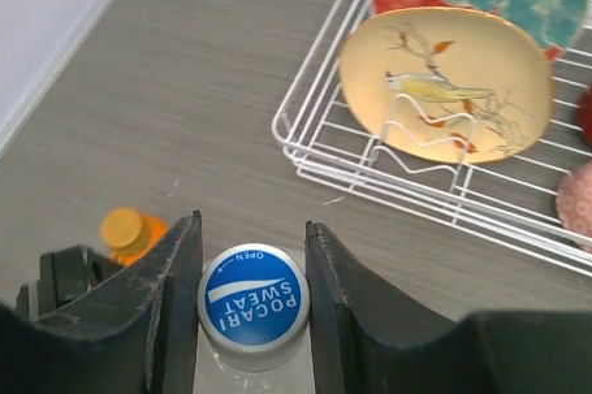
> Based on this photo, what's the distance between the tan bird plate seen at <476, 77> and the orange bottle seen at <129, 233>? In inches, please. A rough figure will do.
approximately 14 inches
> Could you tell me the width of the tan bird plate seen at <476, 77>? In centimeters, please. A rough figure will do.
approximately 19 centimeters
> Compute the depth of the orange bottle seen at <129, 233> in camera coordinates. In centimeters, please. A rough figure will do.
approximately 45 centimeters
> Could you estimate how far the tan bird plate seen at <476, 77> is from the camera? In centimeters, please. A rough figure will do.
approximately 47 centimeters
